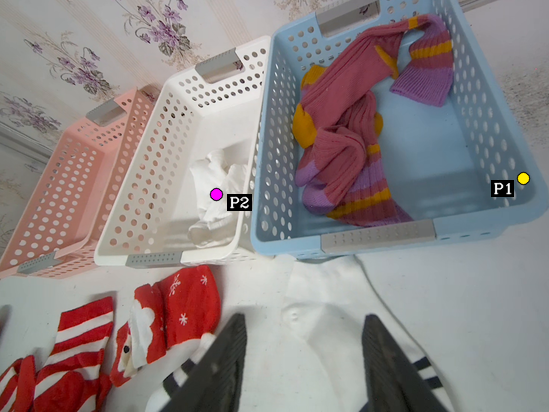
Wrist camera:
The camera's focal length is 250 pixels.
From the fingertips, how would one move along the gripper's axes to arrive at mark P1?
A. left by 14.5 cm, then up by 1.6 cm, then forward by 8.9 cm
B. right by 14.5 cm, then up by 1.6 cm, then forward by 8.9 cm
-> B
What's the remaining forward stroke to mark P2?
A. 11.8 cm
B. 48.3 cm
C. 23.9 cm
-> C
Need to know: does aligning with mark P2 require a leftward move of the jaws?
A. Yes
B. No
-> A
